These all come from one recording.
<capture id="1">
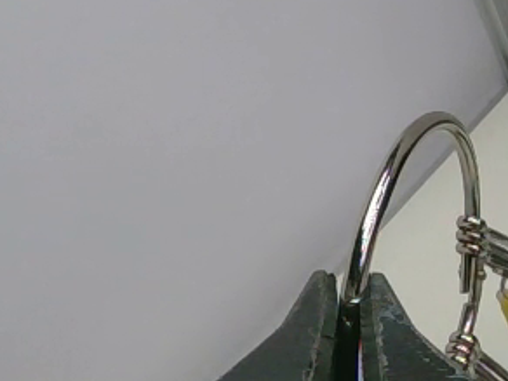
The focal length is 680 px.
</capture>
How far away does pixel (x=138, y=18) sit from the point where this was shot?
67.8cm.
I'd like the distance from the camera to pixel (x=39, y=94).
Depth: 64.3cm.
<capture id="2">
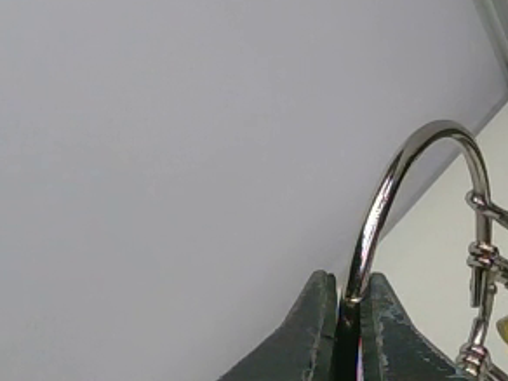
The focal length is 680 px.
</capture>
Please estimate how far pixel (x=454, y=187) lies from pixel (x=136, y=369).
The distance is about 43.2cm.
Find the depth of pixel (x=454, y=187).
About 83.6cm.
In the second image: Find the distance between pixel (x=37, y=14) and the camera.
Depth: 63.4cm.
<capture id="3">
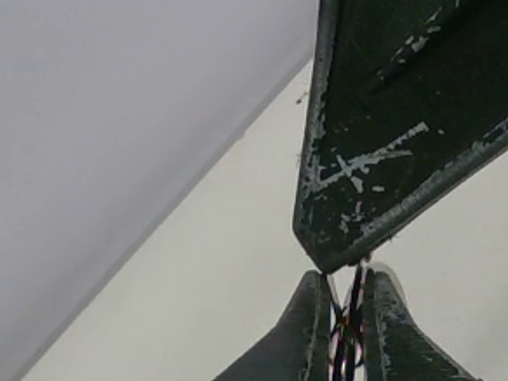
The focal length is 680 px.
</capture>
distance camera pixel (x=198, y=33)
Estimated at 69.7cm.
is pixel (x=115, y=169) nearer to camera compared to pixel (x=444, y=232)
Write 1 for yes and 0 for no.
0
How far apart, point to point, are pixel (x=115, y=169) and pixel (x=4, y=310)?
I'd say 16.4cm.
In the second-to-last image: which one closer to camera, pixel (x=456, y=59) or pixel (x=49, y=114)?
Pixel (x=49, y=114), I think.
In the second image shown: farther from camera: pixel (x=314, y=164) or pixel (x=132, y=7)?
I'd go with pixel (x=314, y=164).
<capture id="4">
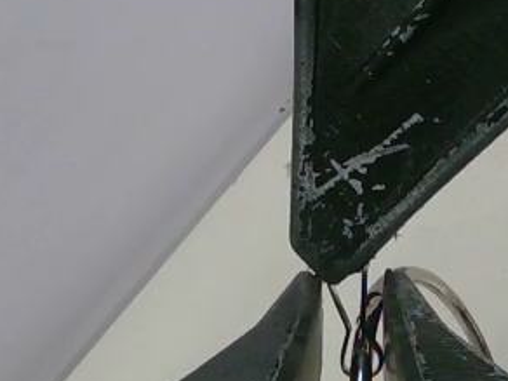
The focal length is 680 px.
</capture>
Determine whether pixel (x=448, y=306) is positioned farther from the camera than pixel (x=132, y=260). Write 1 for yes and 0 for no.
0
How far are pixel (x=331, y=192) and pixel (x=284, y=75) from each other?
They're about 67.6cm apart.
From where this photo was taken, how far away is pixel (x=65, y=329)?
Pixel (x=65, y=329) sits about 69.9cm away.
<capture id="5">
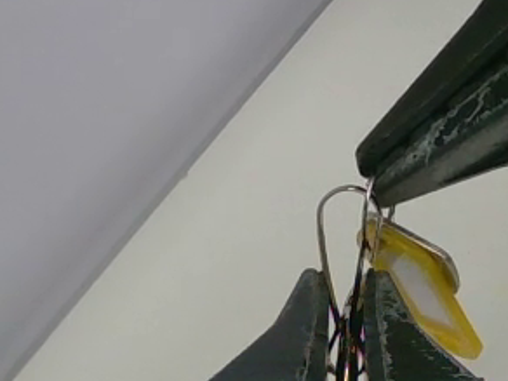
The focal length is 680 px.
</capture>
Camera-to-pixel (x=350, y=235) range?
It's roughly 56.3cm from the lens.
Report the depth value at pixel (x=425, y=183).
Somewhere near 13.4cm.
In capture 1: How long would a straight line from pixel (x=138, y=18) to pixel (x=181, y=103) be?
Around 9.2cm.
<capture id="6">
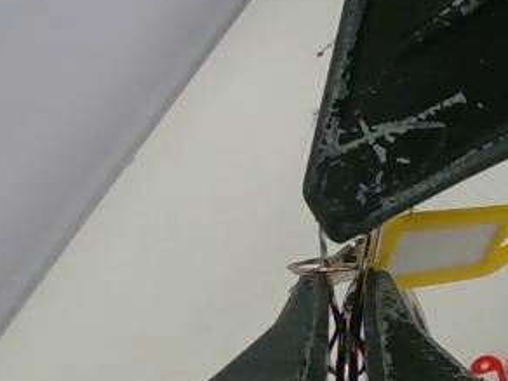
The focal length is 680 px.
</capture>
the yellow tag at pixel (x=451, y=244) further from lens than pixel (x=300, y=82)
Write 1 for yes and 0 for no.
0
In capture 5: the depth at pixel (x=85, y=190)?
69.4cm or so.
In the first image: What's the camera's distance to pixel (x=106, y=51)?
Looks like 66.7cm.
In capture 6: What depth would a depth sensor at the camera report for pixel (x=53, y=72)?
The camera is 66.9cm from pixel (x=53, y=72).
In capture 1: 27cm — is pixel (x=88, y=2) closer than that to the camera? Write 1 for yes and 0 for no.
0
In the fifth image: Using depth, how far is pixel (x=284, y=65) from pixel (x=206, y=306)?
Looks like 31.7cm.
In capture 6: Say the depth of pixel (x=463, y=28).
It's about 10.6cm away.
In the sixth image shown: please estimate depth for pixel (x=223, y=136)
I'd say 66.7cm.
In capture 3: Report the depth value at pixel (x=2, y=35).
Roughly 59.3cm from the viewpoint.
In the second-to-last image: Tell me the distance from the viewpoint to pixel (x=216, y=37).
The depth is 76.2cm.
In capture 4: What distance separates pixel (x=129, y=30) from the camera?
Close to 66.9cm.
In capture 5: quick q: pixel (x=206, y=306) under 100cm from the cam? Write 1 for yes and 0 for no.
1
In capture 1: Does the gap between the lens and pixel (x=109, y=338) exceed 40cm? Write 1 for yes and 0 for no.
1
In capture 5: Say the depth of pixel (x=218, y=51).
I'd estimate 76.8cm.
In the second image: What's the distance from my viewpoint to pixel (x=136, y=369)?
Pixel (x=136, y=369) sits about 72.0cm away.
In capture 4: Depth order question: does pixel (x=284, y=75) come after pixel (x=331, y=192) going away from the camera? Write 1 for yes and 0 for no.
1
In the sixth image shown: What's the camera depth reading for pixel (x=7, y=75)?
Looks like 63.8cm.
